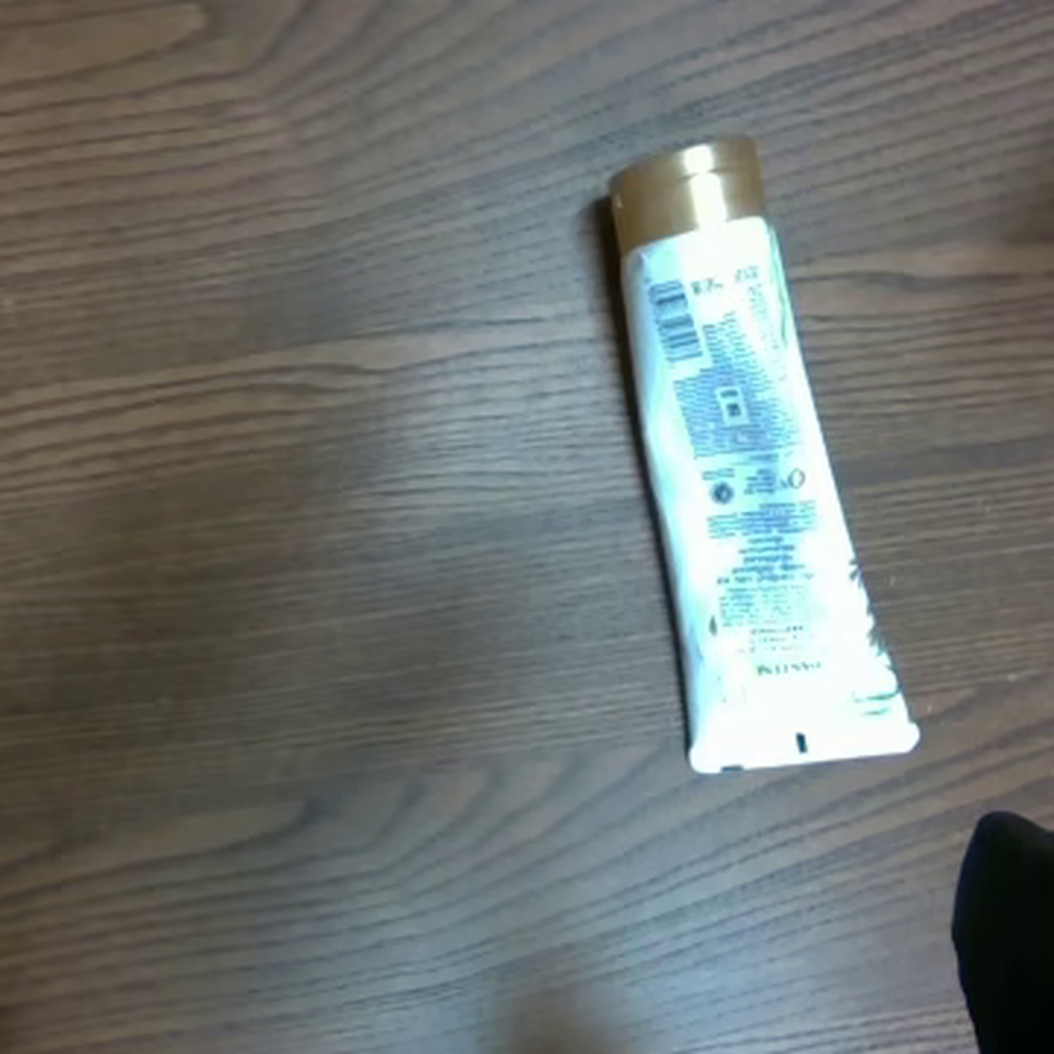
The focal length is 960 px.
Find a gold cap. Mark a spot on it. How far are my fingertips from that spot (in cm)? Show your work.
Where the fingertips would meet: pixel (431, 866), depth ≈ 9.5 cm
Gold cap: pixel (686, 188), depth ≈ 29.3 cm
Forward = object depth - fingertip depth = 29.3 - 9.5 = 19.8 cm
Right of the fingertips ≈ 7.7 cm
Down from the fingertips ≈ -13.9 cm
Straight-line distance = √(forward² + right² + down²) = √(19.8² + 7.7² + (-13.9)²) = 25.4 cm
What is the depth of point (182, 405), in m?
0.34
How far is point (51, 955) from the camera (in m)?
0.35
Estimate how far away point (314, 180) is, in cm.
33.2
